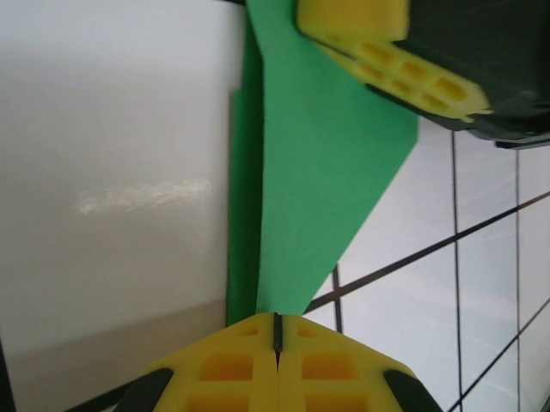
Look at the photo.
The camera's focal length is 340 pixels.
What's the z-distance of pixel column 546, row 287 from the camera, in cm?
approx. 30.6cm
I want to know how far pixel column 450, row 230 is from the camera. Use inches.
approx. 7.3in
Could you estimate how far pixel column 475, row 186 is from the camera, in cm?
approx. 20.3cm
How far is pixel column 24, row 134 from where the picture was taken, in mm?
approx. 69mm
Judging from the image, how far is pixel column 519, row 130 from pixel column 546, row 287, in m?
approx. 0.281m
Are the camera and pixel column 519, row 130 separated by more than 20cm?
no
